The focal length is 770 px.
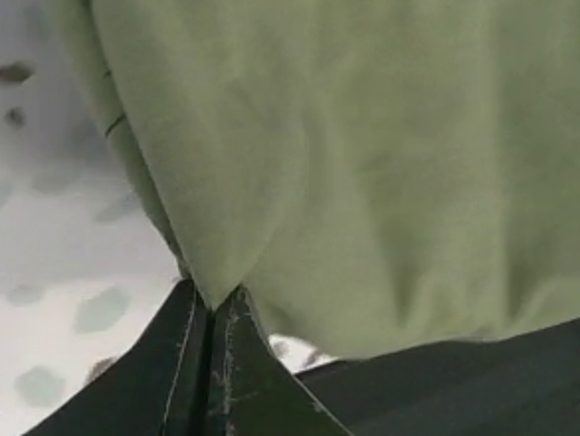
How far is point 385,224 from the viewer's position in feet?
0.802

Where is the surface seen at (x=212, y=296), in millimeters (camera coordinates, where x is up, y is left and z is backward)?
(-13, 13, -133)

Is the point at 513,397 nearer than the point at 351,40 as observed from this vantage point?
No

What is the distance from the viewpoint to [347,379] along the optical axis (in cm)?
32.9

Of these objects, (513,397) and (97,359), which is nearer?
(97,359)

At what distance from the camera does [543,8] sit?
281 mm

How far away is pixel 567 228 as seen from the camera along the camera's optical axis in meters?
0.261

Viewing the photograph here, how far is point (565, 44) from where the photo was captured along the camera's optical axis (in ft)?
0.918

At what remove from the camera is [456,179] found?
0.257 meters

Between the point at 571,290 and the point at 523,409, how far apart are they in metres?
0.182

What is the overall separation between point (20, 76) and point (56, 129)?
0.74 inches

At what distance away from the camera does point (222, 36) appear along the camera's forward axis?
204 millimetres

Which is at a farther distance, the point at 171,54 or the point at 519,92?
the point at 519,92

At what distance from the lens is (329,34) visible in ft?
0.788

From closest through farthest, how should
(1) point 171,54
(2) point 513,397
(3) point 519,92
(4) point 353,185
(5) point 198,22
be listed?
1. (1) point 171,54
2. (5) point 198,22
3. (4) point 353,185
4. (3) point 519,92
5. (2) point 513,397

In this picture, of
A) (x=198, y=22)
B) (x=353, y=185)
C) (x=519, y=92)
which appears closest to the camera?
(x=198, y=22)

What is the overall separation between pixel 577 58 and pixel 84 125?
175mm

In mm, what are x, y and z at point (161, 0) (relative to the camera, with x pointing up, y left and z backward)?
(52, 31, -181)

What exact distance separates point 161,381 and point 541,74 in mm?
223

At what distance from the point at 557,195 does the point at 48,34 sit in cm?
17.2

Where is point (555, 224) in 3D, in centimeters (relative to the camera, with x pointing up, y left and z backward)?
(-0.2, -8.8, -26.2)

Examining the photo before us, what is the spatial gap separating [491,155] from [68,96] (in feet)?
0.471

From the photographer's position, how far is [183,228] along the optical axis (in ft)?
0.485
